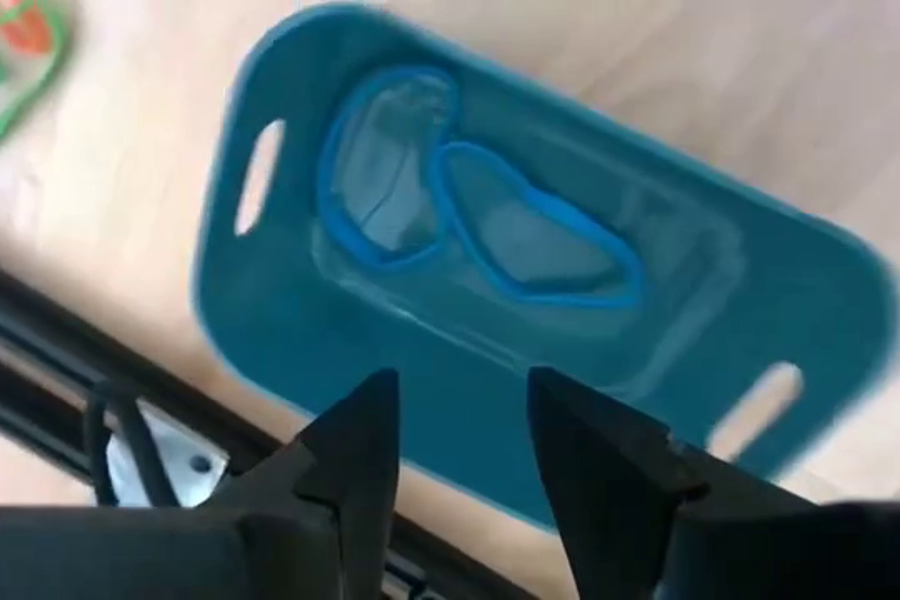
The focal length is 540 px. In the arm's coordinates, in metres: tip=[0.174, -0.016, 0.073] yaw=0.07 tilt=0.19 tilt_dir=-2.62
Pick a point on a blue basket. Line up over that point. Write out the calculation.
Blue basket: at (540, 317)
Going straight down, the gripper lands at: (483, 263)
Offset right in the image ~ 0.021 m
Offset up in the image ~ -0.018 m
Image right, in the arm's axes = (cos(yaw), sin(yaw)) = (cos(0.07), sin(0.07)) = (0.998, 0.070)
Image up, in the arm's axes = (-sin(yaw), cos(yaw)) = (-0.070, 0.998)
Move = offset right * image right + offset up * image up = 0.021 * (0.998, 0.070) + (-0.018) * (-0.070, 0.998) = (0.022, -0.016) m
New position = tip + move = (0.174, -0.016) + (0.022, -0.016) = (0.196, -0.032) m
Length of the move = sqrt(0.022**2 + (-0.016)**2) = 0.027 m
Lined up before the move (within 0.02 m)? 0.027 >= 0.02, so no
